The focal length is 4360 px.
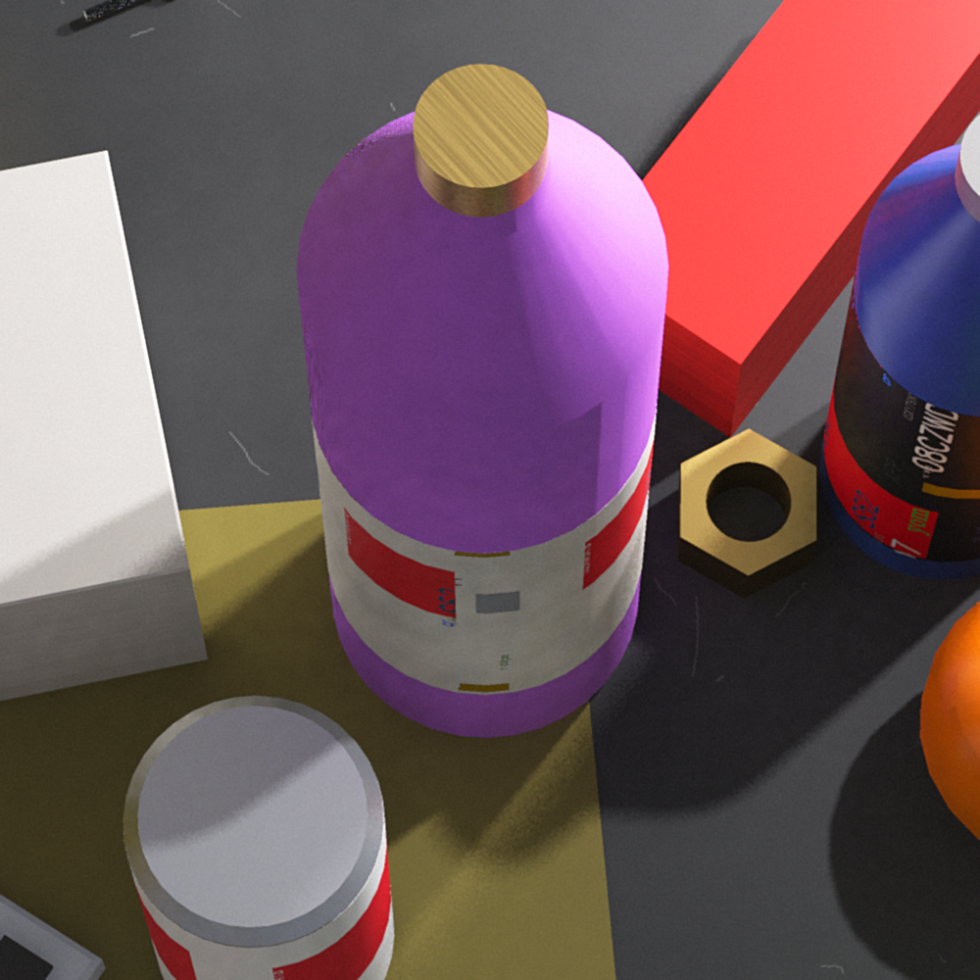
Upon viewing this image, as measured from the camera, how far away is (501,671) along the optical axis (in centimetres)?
117.9

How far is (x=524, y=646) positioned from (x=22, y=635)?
140mm

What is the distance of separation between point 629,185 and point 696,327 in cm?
19.3

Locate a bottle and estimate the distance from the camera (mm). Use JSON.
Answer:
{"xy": [483, 403], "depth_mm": 1009}

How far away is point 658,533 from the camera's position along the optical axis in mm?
1257

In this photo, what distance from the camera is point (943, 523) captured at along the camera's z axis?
120.9 cm

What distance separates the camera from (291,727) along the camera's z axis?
1108 mm

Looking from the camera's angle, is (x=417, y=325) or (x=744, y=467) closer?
(x=417, y=325)

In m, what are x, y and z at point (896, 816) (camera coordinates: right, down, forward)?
(0.114, 0.092, 1.227)

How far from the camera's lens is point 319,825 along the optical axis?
1.099m

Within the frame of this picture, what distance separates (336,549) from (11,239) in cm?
13.3

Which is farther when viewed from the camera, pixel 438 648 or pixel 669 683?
pixel 669 683

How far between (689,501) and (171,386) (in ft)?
0.516

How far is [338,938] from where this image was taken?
1114mm

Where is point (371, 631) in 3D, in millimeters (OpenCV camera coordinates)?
(-32, 38, 1186)

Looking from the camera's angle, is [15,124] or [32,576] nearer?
[32,576]

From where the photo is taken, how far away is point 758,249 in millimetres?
1226

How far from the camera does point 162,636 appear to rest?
1.216m
